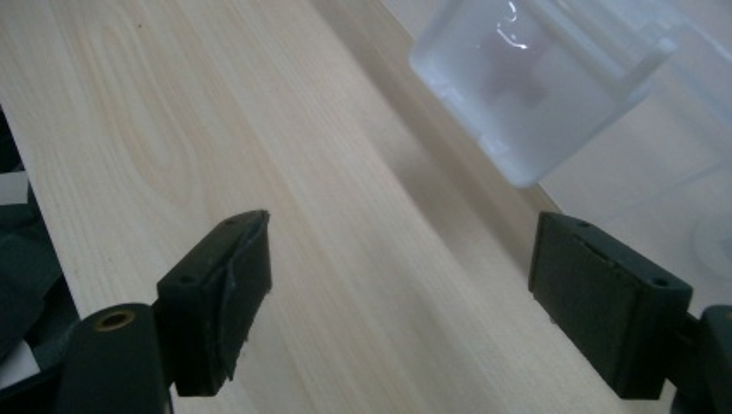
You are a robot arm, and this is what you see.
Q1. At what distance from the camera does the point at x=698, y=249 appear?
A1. 6.8 in

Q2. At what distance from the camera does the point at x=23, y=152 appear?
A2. 7.5 in

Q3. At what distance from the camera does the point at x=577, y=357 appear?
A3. 6.2 in

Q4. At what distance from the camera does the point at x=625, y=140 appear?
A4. 7.5 in

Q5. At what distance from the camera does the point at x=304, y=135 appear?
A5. 7.5 in

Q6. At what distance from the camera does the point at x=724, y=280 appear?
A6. 6.6 in

